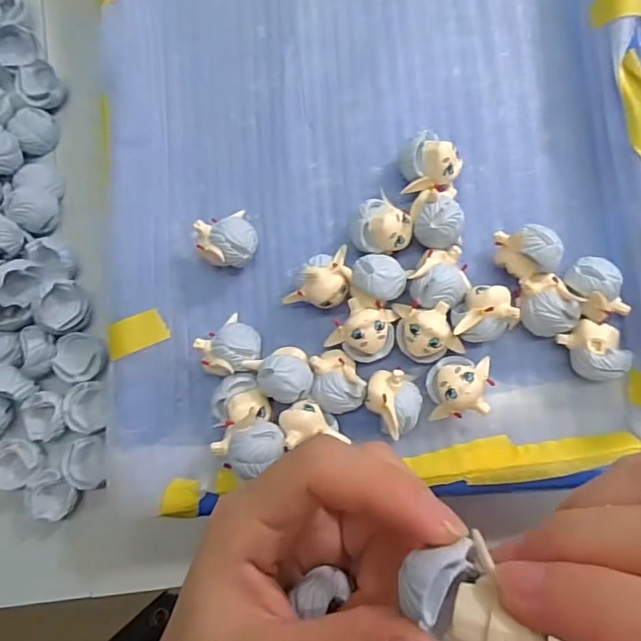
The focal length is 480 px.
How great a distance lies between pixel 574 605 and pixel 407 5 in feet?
0.846

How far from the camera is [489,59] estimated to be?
232 millimetres

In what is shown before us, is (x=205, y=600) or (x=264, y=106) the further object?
(x=264, y=106)

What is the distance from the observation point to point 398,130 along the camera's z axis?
0.233 metres

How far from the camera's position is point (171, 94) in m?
0.246

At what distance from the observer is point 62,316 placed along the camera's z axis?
238 mm

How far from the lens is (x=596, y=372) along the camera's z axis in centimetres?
20.4

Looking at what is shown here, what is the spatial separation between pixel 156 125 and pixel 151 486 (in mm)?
172

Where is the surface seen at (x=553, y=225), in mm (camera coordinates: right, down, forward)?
(112, -46, 225)

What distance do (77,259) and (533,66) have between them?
9.97 inches

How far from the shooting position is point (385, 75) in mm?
234

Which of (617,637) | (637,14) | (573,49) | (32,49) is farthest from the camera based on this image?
(32,49)

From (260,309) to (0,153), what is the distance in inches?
5.93

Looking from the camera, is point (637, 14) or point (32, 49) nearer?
point (637, 14)

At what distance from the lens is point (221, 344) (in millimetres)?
223

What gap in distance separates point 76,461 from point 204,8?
239 millimetres

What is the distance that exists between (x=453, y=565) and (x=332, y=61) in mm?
228

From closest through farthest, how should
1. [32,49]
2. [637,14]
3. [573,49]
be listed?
[637,14] < [573,49] < [32,49]

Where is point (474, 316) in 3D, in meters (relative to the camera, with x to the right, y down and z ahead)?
(0.067, -0.002, 0.205)

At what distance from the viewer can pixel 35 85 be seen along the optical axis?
0.261 m

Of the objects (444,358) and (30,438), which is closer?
(444,358)

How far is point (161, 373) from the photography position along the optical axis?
230mm

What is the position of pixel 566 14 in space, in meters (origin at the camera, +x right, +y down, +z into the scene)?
(0.122, -0.152, 0.226)
